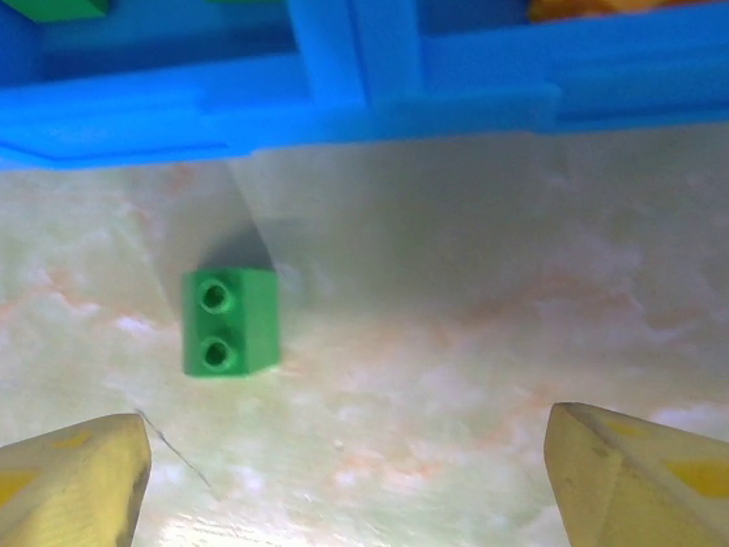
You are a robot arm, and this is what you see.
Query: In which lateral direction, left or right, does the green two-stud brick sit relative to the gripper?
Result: left
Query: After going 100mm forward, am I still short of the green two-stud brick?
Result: No.
